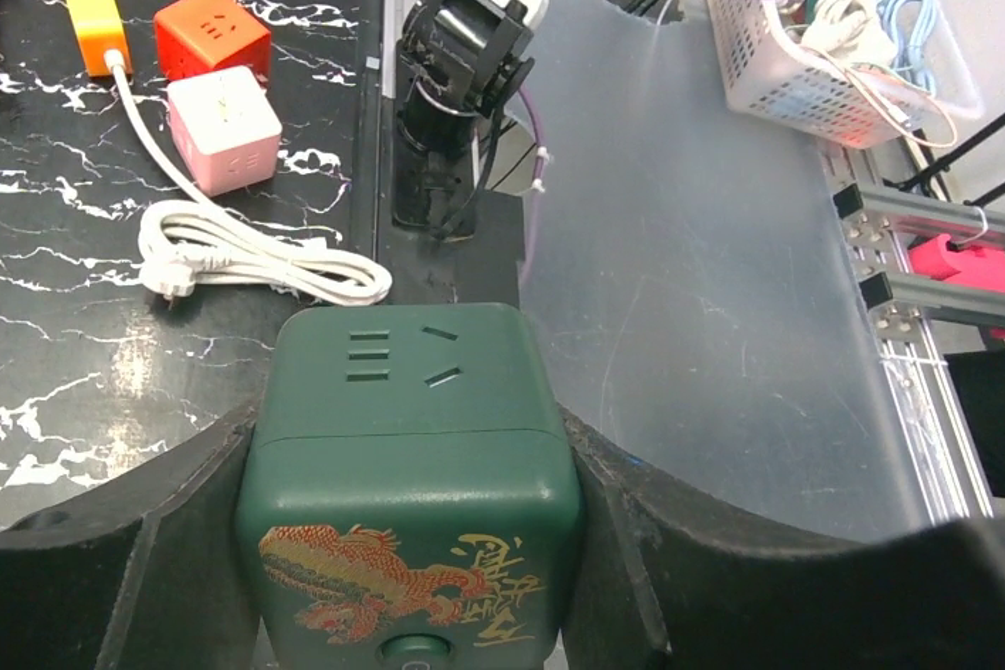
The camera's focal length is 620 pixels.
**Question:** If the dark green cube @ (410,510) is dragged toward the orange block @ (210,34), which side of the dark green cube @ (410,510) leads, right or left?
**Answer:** left

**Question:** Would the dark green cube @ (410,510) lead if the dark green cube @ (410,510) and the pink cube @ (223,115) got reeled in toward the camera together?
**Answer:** yes

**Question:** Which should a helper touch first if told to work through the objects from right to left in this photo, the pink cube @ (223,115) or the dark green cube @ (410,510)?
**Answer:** the dark green cube

